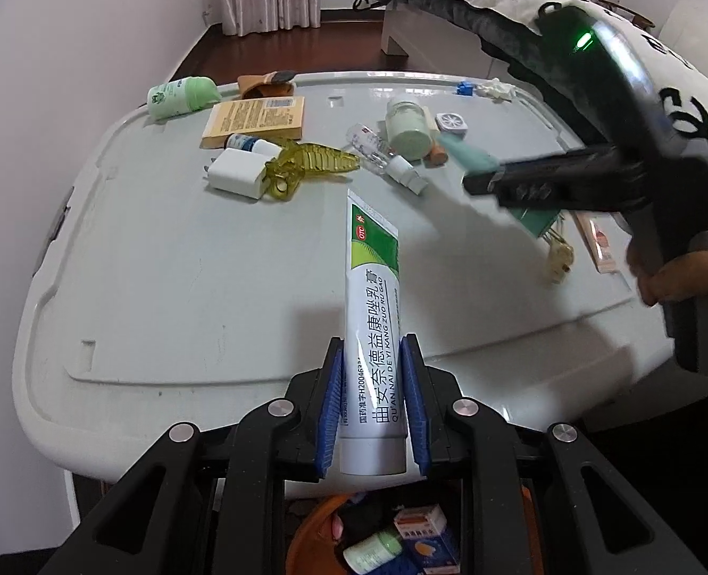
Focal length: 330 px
Which object lies further away from the lens, point (271, 202) or point (282, 284)?
point (271, 202)
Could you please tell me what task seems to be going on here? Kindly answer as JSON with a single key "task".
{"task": "picking up items from a white surface and sorting them, possibly into the container below"}
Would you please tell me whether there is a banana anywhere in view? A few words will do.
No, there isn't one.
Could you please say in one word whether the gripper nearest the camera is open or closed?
Closed
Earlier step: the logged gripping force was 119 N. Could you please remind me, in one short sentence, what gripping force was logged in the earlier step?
The logged gripping force was 119 N.
Given the yellow-green clip at (309, 166) and the grey lid table at (171, 275), return the one closer to the camera.
the grey lid table
Please estimate how far the yellow-green clip at (309, 166) lies from the white adapter at (234, 174).
0.065m
Need the closer of point (541, 322) and the white adapter at (234, 174) to the camera.
point (541, 322)
